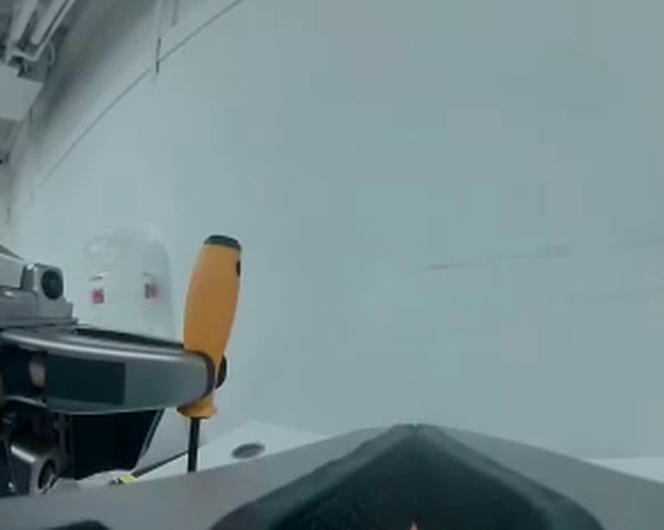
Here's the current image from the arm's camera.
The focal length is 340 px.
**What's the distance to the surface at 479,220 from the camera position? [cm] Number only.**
68.2

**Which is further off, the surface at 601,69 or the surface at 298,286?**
surface at 298,286

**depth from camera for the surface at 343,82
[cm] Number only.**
87.3

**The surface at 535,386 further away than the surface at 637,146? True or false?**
True

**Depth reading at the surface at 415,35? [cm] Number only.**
74.5

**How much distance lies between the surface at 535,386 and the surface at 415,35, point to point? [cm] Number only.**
89.3

